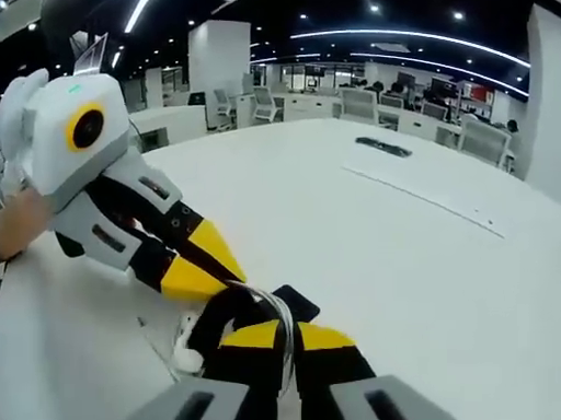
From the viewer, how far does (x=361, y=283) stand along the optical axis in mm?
226

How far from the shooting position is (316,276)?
0.779 feet

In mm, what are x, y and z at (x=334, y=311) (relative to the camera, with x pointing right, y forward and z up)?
(50, 197, -94)

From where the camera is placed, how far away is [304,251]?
27.2 centimetres

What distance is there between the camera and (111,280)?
214 mm

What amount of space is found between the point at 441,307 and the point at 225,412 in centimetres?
24.4

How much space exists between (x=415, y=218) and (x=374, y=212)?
7.8cm

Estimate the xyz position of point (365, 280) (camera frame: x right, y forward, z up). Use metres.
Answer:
(0.092, 0.230, -0.076)

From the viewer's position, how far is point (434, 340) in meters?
0.158

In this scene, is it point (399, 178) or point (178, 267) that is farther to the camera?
point (399, 178)

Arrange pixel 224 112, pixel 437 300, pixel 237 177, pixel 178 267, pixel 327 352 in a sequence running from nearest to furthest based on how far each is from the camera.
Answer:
pixel 327 352 → pixel 178 267 → pixel 437 300 → pixel 237 177 → pixel 224 112

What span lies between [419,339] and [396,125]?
8.403 ft

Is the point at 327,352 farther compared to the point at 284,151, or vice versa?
the point at 284,151

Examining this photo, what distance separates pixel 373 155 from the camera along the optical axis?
0.627 m

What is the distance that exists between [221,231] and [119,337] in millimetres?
190

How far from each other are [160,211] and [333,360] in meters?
0.137

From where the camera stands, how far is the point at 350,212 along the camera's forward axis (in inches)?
13.79

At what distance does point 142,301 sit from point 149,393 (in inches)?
3.99

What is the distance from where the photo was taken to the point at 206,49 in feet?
11.938

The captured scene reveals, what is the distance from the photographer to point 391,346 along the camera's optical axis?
0.526 feet

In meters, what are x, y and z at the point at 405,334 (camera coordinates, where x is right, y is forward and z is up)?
(0.117, 0.169, -0.114)

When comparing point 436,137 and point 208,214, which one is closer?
point 208,214

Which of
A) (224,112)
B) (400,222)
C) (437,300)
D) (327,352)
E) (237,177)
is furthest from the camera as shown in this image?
(224,112)
